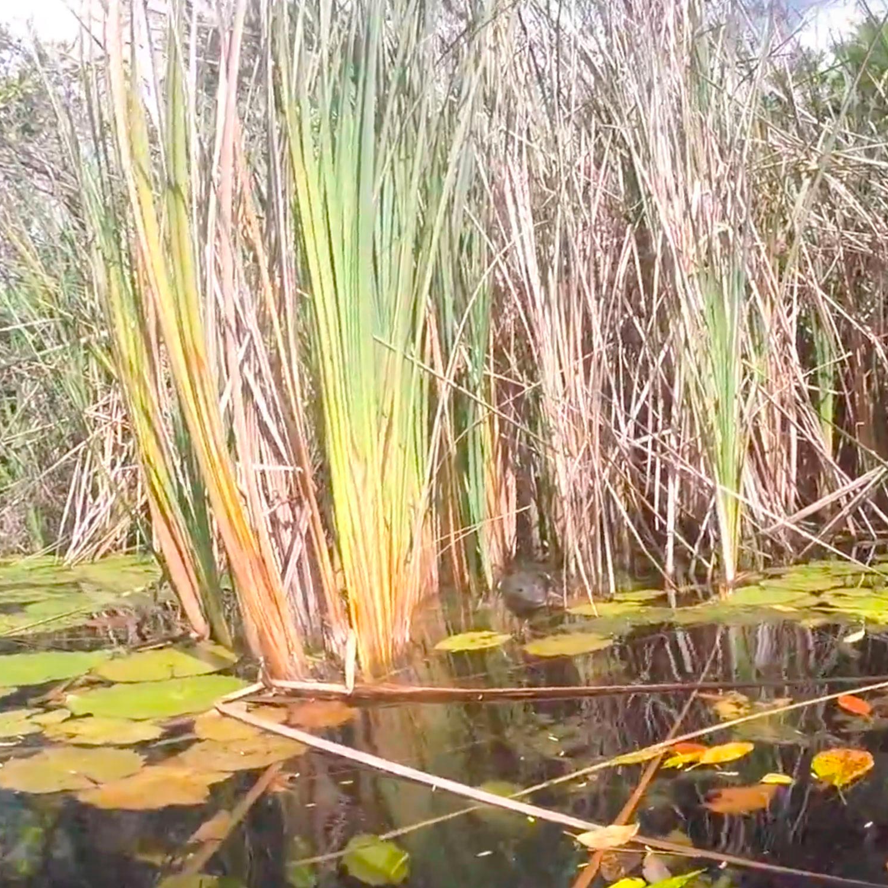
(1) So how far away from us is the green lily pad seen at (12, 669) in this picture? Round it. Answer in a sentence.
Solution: I'd say 2.3 m.
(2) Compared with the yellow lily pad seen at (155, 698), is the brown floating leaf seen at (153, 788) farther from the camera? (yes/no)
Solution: no
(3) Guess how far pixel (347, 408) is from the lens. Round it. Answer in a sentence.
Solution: I'd say 2.0 m.
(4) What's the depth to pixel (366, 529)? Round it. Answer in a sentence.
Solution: The camera is 2.0 m from pixel (366, 529).
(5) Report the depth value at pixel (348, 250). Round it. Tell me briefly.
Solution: Close to 1.9 m.
